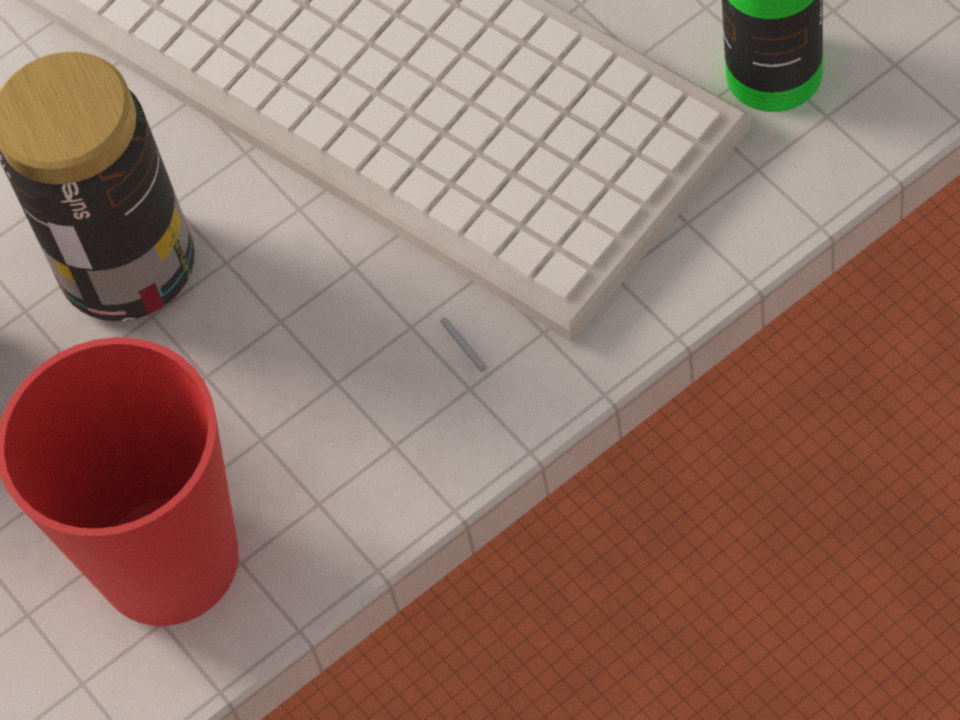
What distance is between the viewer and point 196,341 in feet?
3.820

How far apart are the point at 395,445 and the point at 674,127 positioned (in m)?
0.185

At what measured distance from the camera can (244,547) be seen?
111.4 centimetres

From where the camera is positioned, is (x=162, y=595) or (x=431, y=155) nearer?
(x=162, y=595)

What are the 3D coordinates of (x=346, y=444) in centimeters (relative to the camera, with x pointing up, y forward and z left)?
(-3.5, 113.2, 5.5)

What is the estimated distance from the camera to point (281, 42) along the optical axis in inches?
47.83

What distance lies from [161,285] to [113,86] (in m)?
0.108

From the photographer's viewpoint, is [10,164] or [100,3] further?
[100,3]

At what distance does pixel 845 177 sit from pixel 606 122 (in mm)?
105

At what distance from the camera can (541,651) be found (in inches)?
77.82

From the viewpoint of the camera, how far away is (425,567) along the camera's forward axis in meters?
1.111

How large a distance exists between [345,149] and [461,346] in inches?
4.18

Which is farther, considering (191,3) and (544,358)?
(191,3)

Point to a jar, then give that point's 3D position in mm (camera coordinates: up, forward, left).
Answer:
(94, 186), at (69, 1080, 153)

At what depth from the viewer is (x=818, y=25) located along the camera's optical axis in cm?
115.2

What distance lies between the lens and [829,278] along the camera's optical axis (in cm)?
210.1

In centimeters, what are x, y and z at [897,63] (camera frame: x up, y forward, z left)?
(13.0, 119.4, -18.3)

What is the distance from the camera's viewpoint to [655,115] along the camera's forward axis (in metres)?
1.175
